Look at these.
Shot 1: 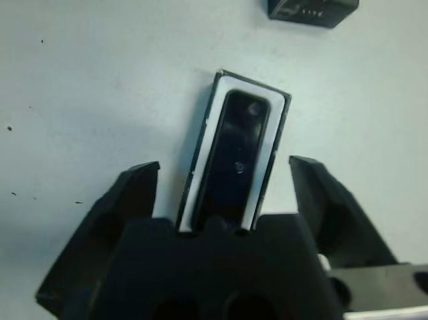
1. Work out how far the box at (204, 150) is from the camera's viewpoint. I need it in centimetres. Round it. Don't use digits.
twelve centimetres
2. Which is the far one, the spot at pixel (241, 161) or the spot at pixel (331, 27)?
the spot at pixel (331, 27)
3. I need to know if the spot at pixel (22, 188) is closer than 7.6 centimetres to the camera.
nope
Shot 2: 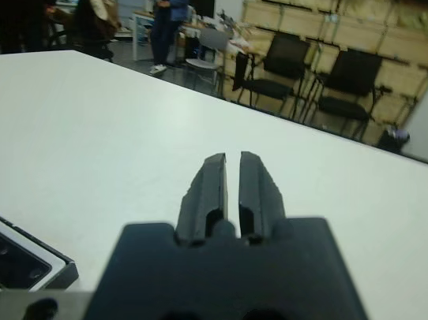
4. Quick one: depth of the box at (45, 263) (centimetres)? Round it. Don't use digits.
eighteen centimetres
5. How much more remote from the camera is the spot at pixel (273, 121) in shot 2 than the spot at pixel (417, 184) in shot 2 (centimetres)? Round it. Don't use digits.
sixteen centimetres
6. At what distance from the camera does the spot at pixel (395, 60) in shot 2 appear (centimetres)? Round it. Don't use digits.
two hundred twenty centimetres
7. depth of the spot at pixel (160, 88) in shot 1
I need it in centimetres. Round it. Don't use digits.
fourteen centimetres
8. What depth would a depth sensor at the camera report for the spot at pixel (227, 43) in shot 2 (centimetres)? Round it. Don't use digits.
two hundred eighty centimetres
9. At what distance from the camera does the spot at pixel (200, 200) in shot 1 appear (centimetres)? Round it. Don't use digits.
twelve centimetres
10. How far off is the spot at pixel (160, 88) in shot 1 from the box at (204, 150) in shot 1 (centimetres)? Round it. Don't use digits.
six centimetres
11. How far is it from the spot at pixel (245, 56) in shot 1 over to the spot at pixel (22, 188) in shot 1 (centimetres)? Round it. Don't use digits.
eighteen centimetres
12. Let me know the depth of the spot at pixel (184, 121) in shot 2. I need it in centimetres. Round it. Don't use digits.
forty-nine centimetres
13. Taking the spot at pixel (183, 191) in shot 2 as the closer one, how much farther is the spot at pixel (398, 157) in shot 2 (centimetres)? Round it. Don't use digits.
twenty centimetres
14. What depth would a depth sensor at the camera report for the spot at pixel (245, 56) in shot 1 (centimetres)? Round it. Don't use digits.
fifteen centimetres
